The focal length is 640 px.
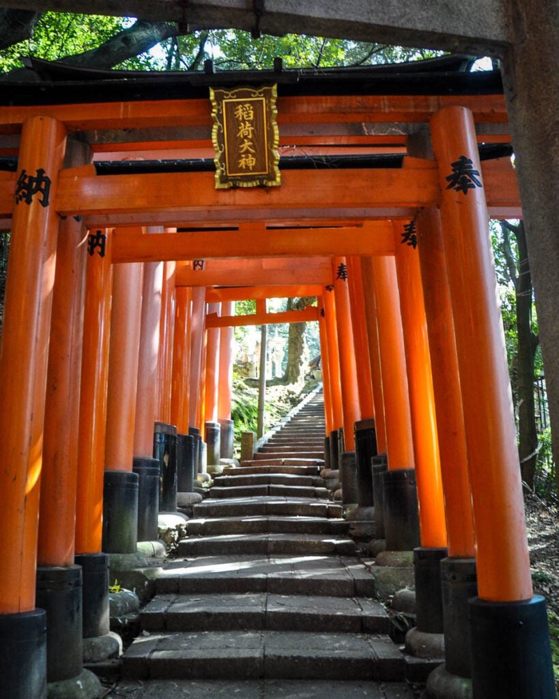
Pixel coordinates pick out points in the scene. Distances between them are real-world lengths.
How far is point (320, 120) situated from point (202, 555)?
506 centimetres

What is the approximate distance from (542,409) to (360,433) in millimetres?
6697

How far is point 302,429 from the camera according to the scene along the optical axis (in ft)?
55.0

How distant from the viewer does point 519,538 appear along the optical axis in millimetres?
4051

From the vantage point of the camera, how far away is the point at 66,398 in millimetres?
5016

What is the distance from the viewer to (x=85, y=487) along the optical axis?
5.48 meters

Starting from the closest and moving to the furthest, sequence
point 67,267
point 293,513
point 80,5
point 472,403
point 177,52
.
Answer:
point 80,5 < point 472,403 < point 67,267 < point 293,513 < point 177,52

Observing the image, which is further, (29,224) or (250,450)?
(250,450)

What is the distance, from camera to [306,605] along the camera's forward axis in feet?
19.4

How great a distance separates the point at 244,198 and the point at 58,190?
1.43 meters

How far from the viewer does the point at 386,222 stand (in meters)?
7.00

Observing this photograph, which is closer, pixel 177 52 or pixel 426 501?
pixel 426 501

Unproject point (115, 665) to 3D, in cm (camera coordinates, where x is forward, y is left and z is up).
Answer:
(504, 128, -247)

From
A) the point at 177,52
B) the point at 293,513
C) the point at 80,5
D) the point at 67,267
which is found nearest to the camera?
the point at 80,5

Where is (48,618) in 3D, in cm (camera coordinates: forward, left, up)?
(455, 163, -190)

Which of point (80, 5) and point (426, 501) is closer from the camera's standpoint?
point (80, 5)

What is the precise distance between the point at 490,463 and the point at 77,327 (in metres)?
3.29

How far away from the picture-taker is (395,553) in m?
6.63

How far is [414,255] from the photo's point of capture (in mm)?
6004

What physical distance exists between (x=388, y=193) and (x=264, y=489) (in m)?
6.44

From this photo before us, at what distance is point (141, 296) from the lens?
807 centimetres

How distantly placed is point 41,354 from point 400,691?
11.8 feet

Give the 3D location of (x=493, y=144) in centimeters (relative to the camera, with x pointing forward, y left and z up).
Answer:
(569, -189, 181)
